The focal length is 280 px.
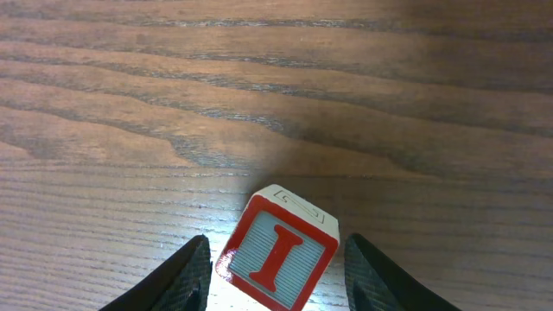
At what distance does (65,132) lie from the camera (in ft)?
0.45

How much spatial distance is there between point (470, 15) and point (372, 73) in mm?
40

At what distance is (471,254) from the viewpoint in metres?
0.10

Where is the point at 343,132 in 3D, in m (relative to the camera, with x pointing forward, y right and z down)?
(0.111, 0.028, -0.009)

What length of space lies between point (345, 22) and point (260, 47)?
3.6 centimetres

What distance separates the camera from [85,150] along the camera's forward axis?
0.443ft

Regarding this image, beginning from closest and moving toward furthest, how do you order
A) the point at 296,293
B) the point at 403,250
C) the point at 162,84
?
the point at 296,293
the point at 403,250
the point at 162,84

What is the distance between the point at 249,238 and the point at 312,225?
0.78 inches

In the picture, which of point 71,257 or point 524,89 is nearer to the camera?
point 524,89

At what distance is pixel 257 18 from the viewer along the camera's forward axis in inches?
4.69

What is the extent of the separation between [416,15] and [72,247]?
0.18m

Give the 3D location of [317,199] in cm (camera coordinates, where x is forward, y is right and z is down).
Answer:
(11.3, 1.7, 1.8)

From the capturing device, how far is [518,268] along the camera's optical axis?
99mm

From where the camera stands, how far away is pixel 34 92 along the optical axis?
5.57 inches

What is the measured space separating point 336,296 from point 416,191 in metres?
0.05

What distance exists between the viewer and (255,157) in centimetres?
11.8

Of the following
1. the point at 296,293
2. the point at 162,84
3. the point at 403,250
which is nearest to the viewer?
the point at 296,293

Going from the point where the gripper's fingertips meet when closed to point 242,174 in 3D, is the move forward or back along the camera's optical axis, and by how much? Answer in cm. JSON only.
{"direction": "forward", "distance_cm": 2.4}

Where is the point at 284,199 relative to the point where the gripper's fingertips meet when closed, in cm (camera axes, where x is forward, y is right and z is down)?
(0.1, 0.4, -1.9)

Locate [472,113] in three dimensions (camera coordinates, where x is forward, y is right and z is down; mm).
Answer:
(102, 73, -15)

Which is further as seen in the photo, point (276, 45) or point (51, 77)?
point (51, 77)

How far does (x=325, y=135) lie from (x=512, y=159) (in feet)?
0.22

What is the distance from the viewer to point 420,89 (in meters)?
0.11

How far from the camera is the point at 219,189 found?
12.1 cm

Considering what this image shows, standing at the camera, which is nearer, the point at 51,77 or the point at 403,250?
the point at 403,250

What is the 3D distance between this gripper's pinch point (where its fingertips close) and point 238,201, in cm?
3.2

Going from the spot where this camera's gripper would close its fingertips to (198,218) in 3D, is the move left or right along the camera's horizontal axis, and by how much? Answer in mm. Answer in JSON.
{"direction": "left", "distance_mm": 33}
